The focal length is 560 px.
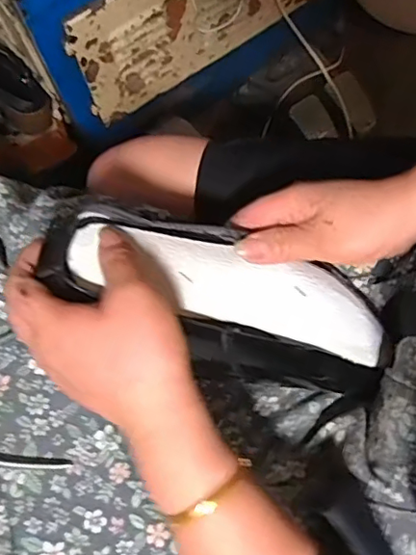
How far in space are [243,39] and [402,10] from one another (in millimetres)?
509

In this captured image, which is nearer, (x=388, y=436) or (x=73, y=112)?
(x=388, y=436)

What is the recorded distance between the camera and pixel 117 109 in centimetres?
103.5

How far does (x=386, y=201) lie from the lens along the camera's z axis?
0.358 m

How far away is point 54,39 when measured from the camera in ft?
2.595

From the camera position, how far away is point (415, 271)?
0.404 meters

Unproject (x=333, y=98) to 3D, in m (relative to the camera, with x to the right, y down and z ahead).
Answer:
(0.277, -0.396, 1.219)

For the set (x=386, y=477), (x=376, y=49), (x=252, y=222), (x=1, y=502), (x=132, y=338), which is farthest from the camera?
(x=376, y=49)

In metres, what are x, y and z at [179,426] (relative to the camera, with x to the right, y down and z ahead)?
(-0.014, 0.074, 0.281)

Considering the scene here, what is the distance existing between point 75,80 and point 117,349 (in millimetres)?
731

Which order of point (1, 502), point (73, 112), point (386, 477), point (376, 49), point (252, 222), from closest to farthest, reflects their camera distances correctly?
point (386, 477), point (252, 222), point (1, 502), point (73, 112), point (376, 49)

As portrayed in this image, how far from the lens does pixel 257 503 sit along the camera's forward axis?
0.932 ft

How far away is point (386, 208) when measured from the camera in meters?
0.357

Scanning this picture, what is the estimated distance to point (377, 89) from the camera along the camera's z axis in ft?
5.055

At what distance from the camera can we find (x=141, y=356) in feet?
0.950

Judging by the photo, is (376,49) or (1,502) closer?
(1,502)

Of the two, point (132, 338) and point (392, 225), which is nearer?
point (132, 338)

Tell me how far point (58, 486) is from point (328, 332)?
0.243 meters

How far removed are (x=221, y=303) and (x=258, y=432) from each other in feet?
0.342

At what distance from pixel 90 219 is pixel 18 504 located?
24.2 cm

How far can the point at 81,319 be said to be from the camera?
0.299 metres

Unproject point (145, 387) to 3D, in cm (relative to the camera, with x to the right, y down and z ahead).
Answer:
(-3.2, 5.6, 28.6)

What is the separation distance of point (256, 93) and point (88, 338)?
1115mm
